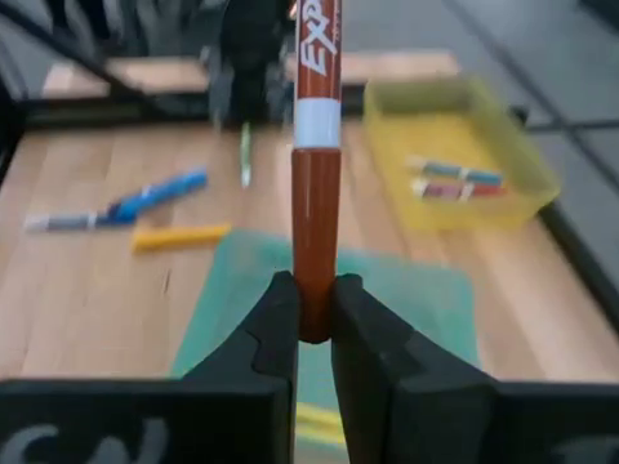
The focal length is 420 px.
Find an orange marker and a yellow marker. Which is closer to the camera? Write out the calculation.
Orange marker: at (317, 98), depth ≈ 9.9 cm
Yellow marker: at (151, 239), depth ≈ 49.4 cm
Comparison: 9.9 < 49.4
Closer to the camera: orange marker
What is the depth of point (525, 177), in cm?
54.9
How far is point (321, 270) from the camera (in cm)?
10.0
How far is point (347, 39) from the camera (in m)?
2.629
